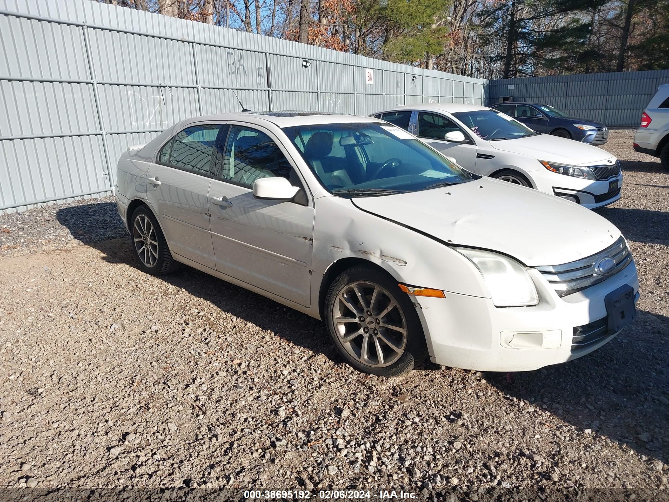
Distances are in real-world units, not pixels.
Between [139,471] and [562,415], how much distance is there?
237 cm

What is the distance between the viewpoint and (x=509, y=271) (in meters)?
2.95

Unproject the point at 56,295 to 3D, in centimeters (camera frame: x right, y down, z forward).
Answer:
(-272, 43, 504)

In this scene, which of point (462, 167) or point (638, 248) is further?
point (638, 248)

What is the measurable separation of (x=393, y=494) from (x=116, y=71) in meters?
9.24

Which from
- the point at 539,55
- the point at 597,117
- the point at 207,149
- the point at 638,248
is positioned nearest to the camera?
the point at 207,149

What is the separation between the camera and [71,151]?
29.1 feet

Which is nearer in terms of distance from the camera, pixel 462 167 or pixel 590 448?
pixel 590 448

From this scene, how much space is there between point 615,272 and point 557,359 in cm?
76

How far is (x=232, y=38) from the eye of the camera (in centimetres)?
1170

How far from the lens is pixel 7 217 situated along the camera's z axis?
7.77 metres

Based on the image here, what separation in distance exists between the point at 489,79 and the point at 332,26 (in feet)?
33.4

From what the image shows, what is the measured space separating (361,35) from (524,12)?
15274mm

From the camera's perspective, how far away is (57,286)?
5270 millimetres

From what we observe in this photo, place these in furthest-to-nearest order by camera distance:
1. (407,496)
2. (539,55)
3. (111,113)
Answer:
(539,55) > (111,113) > (407,496)

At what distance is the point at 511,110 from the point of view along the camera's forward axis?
17828 mm

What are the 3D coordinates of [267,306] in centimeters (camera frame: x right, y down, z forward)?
(-61, 50, 468)

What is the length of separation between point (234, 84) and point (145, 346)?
30.1ft

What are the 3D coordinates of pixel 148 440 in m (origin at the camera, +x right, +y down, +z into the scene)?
(-1.03, 1.05, 2.85)

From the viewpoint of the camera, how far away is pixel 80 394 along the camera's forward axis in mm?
3324

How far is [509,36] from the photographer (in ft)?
123

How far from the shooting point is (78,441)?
284 cm
